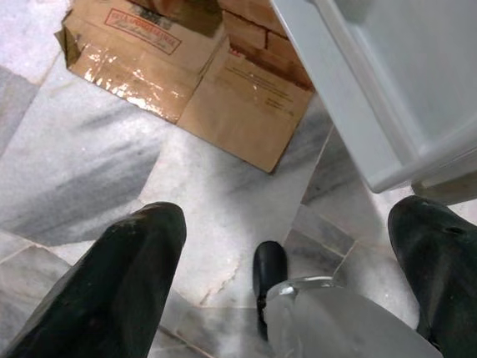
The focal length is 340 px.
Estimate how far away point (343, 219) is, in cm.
68.0
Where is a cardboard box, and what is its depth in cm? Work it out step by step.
Location: (182, 74)
Endpoints: (159, 115), (200, 34)
Apparent span = √((200 - 159)² + (115 - 34)²) = 91 px
True span ≈ 19.8 cm
Depth = focal length · true span / apparent span = 340 · 19.8 / 91 = 74.0 cm
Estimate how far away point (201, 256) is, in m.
0.674
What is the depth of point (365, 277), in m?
0.668
